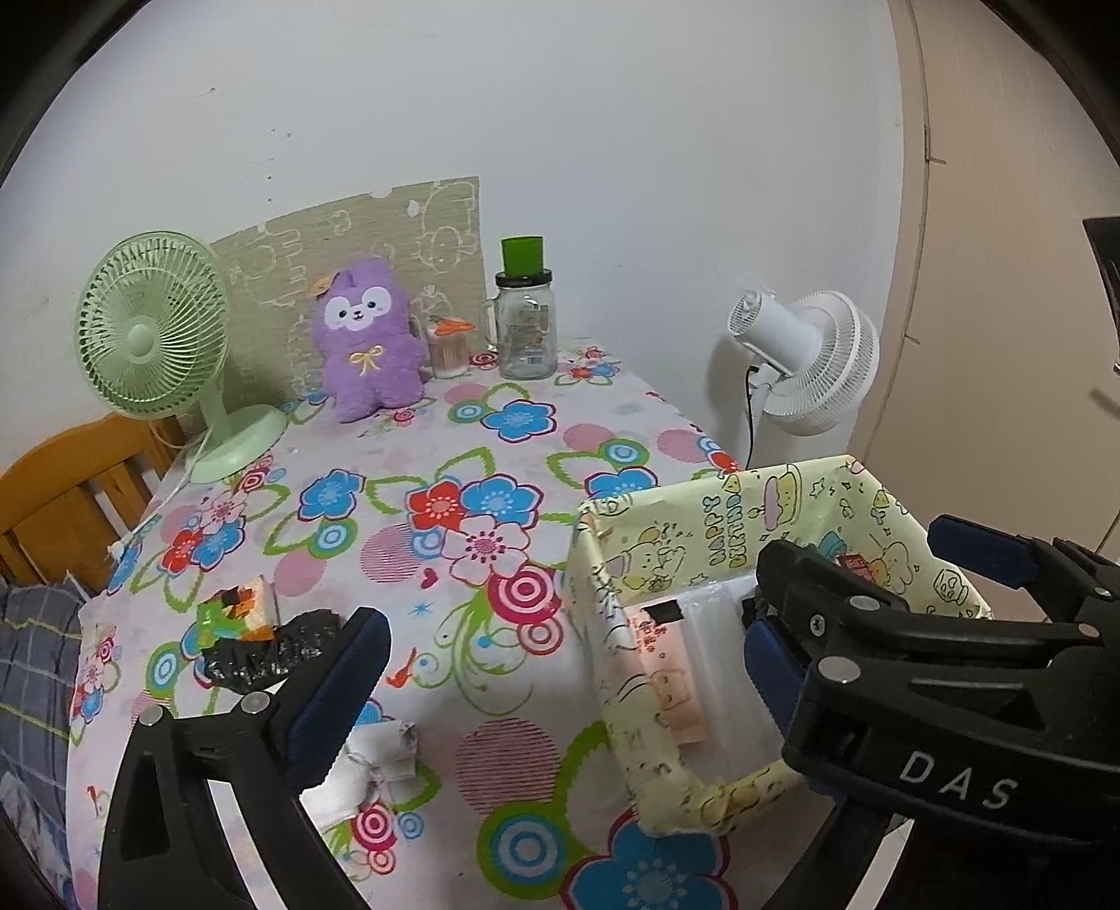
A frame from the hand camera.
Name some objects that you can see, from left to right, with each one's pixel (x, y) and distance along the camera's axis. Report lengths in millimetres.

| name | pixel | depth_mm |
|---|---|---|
| black plastic wrapper | [243, 668] | 201 |
| purple plush toy | [360, 330] | 465 |
| crumpled white tissue | [372, 756] | 180 |
| small orange lidded jar | [446, 338] | 541 |
| glass mason jar | [519, 322] | 510 |
| pink packet | [662, 649] | 229 |
| white fan | [820, 353] | 627 |

